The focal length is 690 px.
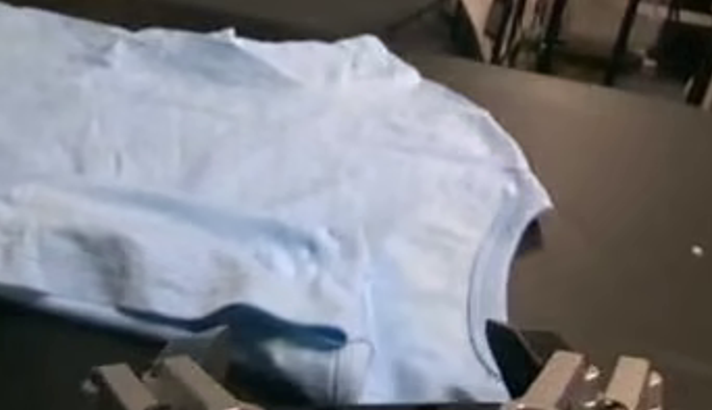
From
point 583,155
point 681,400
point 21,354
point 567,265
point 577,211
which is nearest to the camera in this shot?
point 21,354

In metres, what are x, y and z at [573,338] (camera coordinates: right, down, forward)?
(0.093, 0.057, 0.300)

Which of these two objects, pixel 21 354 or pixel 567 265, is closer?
pixel 21 354

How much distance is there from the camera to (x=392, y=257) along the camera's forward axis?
31.5 cm

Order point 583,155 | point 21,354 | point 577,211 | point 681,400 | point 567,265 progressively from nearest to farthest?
point 21,354 < point 681,400 < point 567,265 < point 577,211 < point 583,155

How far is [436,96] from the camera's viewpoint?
49.6 centimetres

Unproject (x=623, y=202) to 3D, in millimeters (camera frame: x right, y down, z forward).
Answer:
(159, -2, 413)

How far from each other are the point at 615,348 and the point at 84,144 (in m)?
0.284

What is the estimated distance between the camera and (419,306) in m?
0.289

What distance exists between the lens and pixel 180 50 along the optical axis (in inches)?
19.23

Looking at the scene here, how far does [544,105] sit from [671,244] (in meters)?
0.183

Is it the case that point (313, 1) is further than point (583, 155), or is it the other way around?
point (313, 1)

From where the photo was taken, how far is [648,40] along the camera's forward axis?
12.107ft

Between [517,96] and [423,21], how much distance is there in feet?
10.688

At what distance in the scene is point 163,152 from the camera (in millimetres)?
374

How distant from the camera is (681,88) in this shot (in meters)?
3.309

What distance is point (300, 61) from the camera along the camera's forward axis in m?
0.519

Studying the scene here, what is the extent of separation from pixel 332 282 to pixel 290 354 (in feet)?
0.124

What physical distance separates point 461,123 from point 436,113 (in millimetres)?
20

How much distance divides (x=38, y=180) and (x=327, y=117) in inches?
7.25

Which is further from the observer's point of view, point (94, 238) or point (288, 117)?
point (288, 117)

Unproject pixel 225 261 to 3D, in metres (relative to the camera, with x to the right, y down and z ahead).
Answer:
(-0.054, 0.023, 0.283)

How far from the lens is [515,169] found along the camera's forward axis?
1.324ft
